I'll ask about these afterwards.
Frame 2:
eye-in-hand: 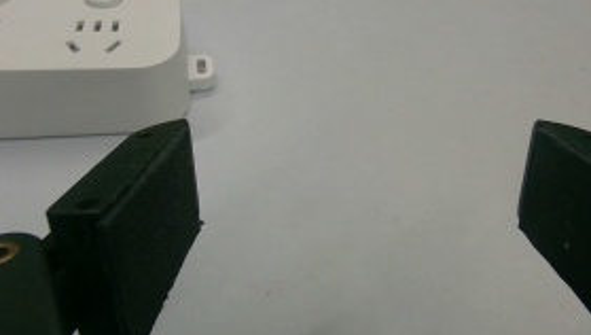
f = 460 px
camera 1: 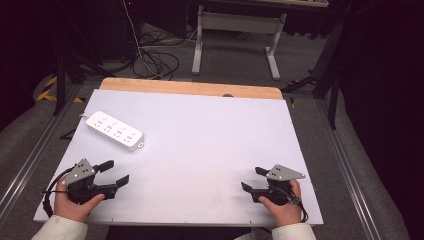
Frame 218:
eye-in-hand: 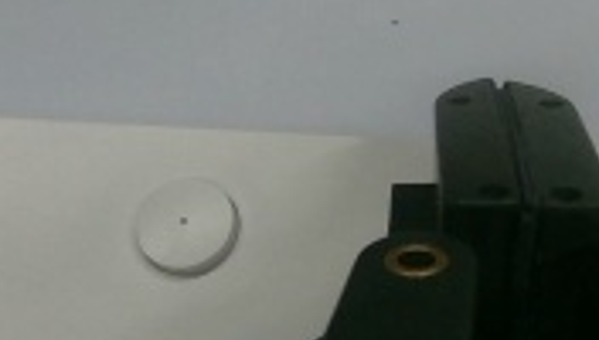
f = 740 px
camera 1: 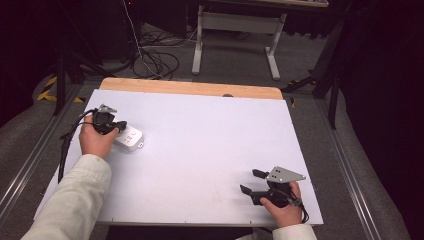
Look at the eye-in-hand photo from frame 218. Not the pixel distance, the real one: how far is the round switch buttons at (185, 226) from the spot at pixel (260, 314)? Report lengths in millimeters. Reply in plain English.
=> 17 mm
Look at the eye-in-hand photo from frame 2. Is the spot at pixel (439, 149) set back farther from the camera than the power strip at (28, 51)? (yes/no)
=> yes
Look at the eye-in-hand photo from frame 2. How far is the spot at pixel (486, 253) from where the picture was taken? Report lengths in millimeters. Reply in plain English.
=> Approximately 157 mm.
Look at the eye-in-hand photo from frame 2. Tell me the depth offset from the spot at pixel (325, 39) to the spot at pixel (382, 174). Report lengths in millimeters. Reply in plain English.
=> -68 mm.
